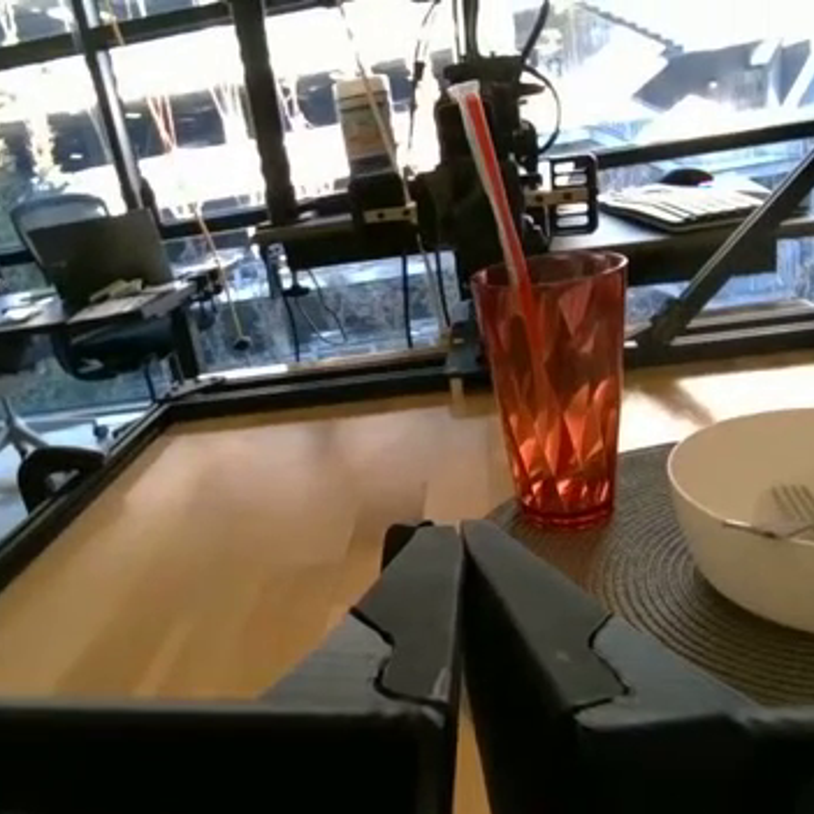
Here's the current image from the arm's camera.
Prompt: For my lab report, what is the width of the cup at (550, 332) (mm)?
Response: About 75 mm, judging by the image.

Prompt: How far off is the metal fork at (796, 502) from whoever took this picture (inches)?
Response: Estimated at 17 in.

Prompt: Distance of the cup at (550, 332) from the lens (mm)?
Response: I'd estimate 427 mm.

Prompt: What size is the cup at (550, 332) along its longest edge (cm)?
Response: My estimate is 17 cm.

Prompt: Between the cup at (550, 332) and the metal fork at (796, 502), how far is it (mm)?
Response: Roughly 176 mm in a straight line.

